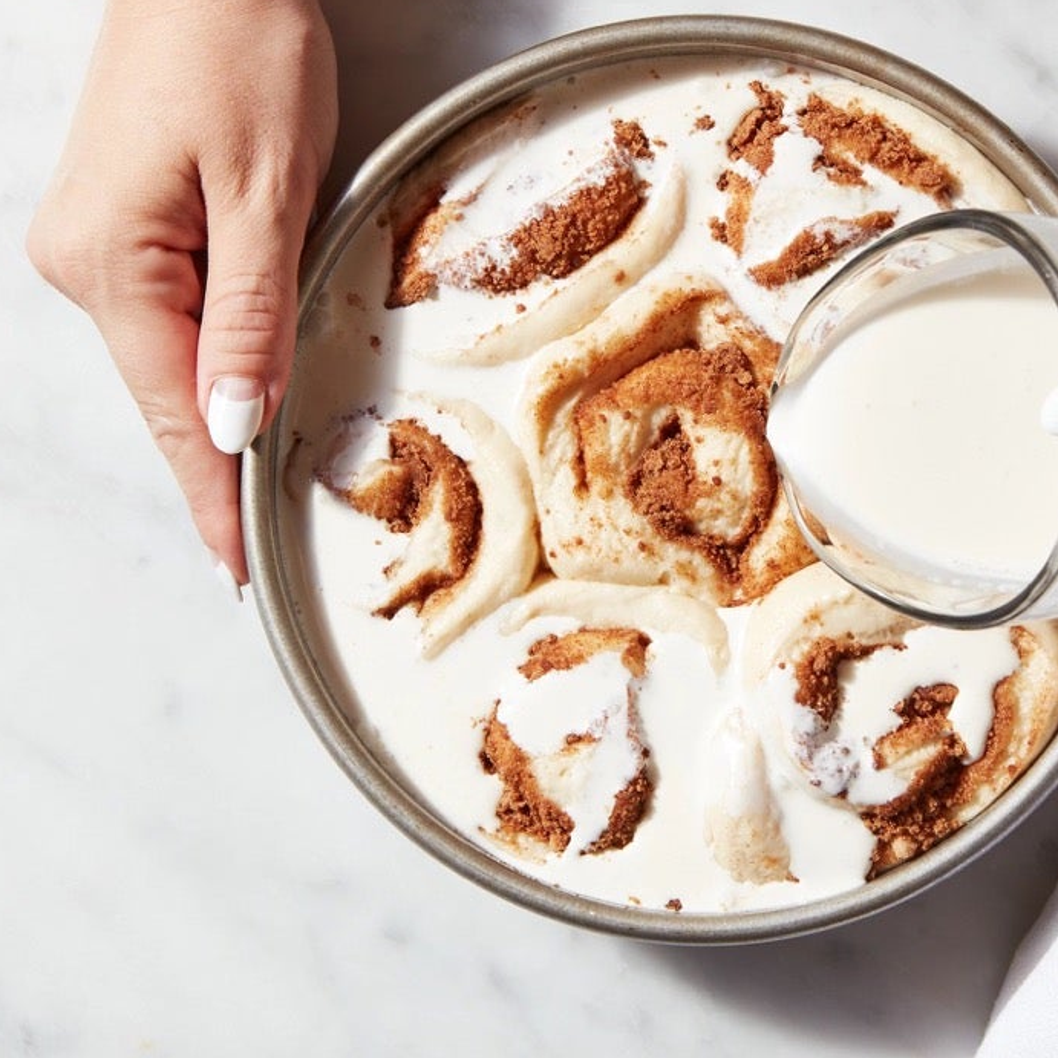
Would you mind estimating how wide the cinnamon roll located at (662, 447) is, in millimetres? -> 83
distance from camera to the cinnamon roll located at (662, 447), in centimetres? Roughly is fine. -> 60
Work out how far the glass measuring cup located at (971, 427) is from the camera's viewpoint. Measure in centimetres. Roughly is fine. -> 54
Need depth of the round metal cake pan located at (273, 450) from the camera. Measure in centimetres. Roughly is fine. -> 61
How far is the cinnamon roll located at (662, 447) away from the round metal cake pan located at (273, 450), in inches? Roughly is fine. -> 4
